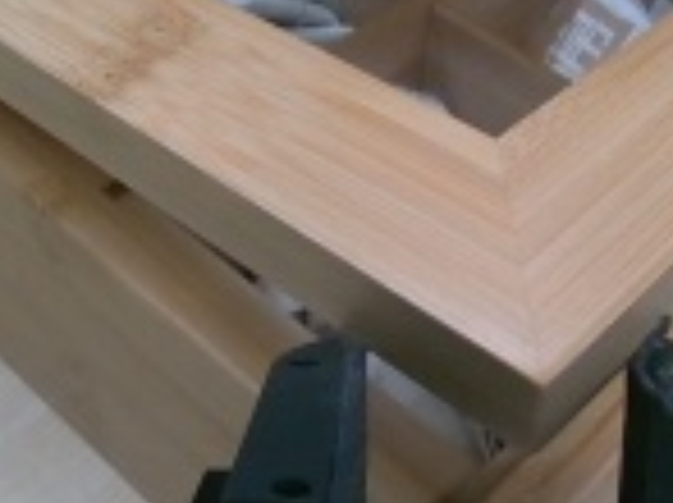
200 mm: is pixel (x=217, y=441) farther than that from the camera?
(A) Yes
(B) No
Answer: B
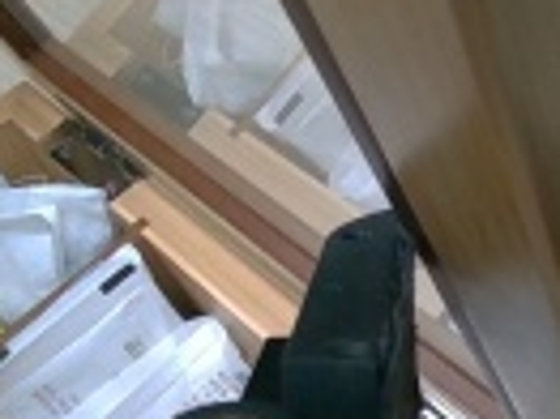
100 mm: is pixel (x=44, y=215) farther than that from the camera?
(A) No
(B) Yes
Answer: B
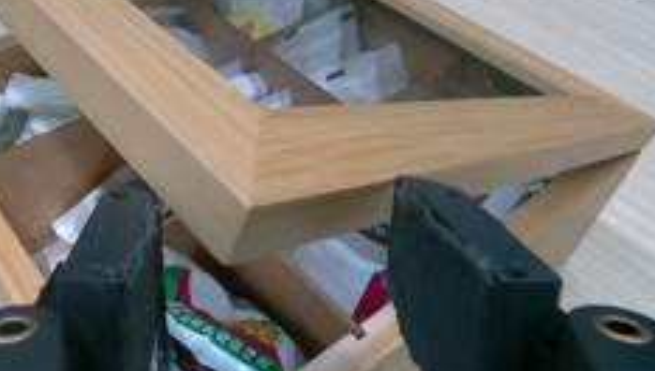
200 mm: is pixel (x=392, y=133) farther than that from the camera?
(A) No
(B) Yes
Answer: A
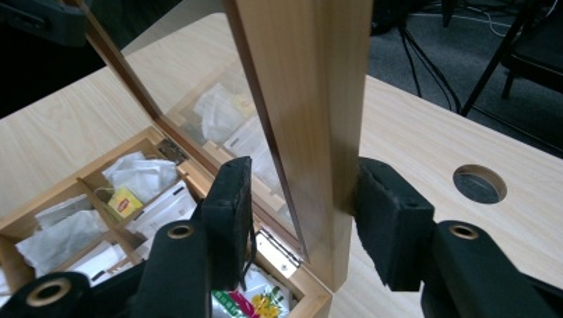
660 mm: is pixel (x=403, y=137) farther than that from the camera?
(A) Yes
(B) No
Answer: B
